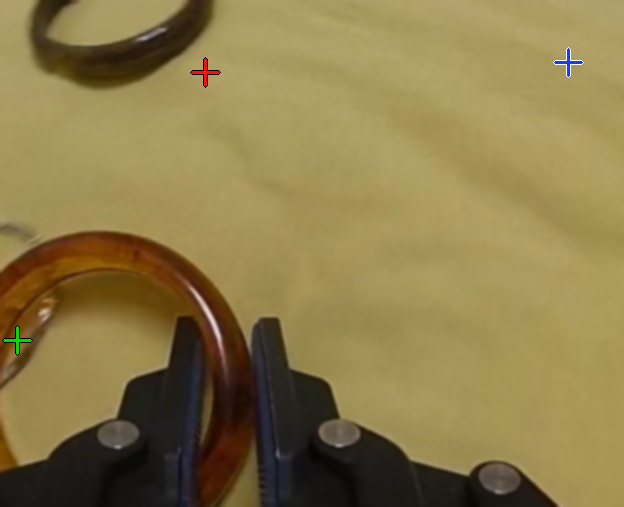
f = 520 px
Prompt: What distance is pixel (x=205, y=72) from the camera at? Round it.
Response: Around 6 inches

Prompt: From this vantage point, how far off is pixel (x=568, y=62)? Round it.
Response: Around 6 inches

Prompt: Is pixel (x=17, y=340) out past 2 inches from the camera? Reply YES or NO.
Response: YES

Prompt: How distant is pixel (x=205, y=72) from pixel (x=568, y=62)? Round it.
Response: Around 5 inches

